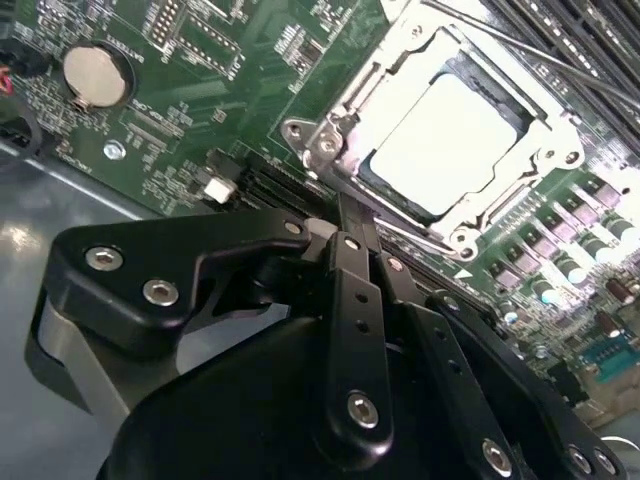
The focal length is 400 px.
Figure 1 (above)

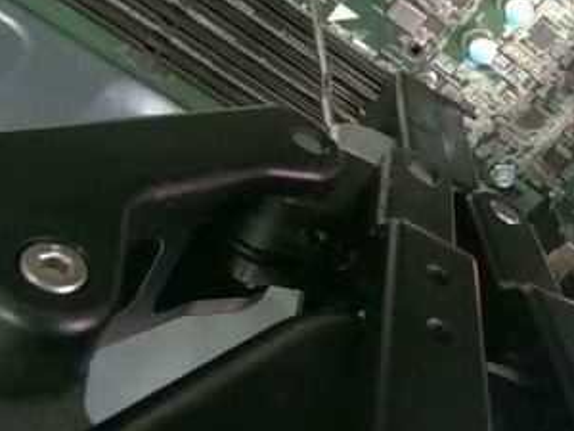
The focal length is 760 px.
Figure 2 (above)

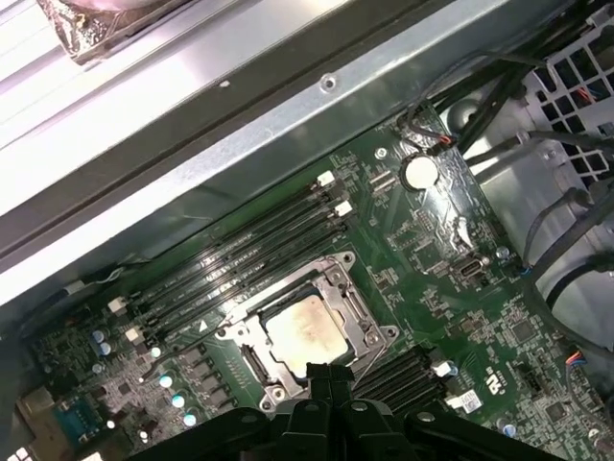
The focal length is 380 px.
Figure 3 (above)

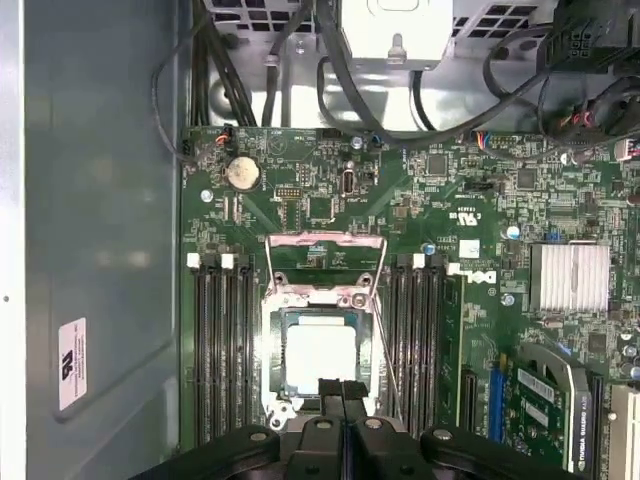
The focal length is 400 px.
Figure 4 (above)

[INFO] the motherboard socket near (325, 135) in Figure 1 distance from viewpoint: 14.5 cm
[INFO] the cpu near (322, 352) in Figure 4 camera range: 24.9 cm
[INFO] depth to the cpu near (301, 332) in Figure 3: 23.9 cm
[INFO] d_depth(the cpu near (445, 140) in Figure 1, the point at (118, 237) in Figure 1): 6.6 cm
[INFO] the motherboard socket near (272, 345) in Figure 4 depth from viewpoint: 25.5 cm
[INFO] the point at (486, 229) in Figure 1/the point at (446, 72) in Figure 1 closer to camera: the point at (446, 72) in Figure 1
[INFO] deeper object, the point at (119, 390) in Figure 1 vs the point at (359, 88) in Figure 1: the point at (359, 88) in Figure 1
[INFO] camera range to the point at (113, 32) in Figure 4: 16.7 cm
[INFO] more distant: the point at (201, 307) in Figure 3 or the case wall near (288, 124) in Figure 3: the point at (201, 307) in Figure 3
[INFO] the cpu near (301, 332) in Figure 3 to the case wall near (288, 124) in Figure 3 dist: 17.0 cm
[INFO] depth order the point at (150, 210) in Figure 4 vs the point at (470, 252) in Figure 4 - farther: the point at (470, 252) in Figure 4
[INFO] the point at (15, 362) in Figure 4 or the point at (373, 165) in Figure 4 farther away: the point at (373, 165) in Figure 4
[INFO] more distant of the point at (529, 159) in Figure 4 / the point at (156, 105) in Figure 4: the point at (529, 159) in Figure 4
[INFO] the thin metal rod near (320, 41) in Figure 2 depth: 21.5 cm
